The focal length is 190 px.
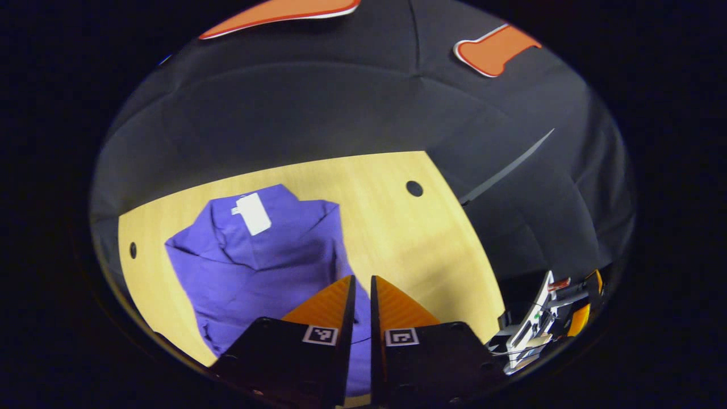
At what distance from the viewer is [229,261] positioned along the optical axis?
11.35 inches

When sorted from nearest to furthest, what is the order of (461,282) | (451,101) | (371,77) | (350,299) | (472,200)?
(350,299) → (371,77) → (451,101) → (461,282) → (472,200)

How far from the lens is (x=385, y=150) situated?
497 millimetres

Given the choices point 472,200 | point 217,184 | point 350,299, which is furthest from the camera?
point 472,200

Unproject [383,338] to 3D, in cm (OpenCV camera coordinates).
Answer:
(0.9, 6.5, 6.2)

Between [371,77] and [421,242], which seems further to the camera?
[421,242]

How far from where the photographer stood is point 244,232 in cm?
32.9

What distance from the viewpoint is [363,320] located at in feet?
0.973

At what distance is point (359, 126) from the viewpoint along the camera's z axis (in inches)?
13.28

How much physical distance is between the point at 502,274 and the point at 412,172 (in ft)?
3.124

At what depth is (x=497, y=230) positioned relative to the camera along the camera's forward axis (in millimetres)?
803

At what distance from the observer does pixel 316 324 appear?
7.2cm

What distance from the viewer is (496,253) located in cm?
88.0

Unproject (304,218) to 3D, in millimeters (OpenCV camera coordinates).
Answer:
(-128, 20, 380)

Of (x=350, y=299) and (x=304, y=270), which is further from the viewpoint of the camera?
(x=304, y=270)

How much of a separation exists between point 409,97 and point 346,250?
0.362 meters

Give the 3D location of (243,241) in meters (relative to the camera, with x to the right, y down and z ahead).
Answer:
(-0.253, 0.073, 0.319)

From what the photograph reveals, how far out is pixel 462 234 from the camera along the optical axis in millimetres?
502

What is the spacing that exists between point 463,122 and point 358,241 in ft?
1.436

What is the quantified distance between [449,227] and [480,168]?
0.273 m

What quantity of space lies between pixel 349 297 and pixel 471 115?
496 mm

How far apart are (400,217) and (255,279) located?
1.210ft
